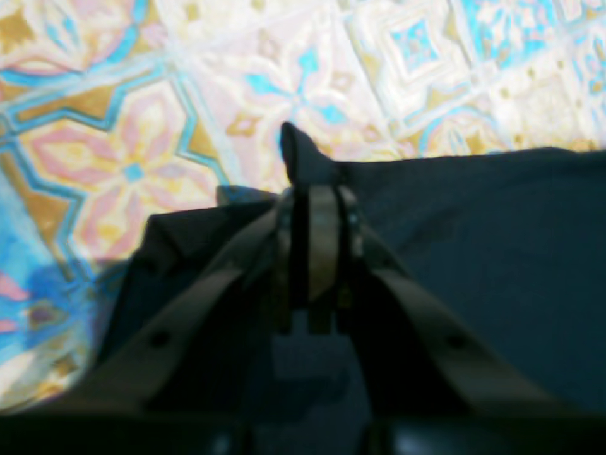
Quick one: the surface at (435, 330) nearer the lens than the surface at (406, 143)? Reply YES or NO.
YES

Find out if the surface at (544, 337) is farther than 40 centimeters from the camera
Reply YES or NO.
NO

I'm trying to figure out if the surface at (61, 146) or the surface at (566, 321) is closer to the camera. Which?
The surface at (61, 146)

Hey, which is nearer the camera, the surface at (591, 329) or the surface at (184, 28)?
The surface at (184, 28)

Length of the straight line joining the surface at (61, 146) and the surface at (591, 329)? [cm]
31.8 centimeters

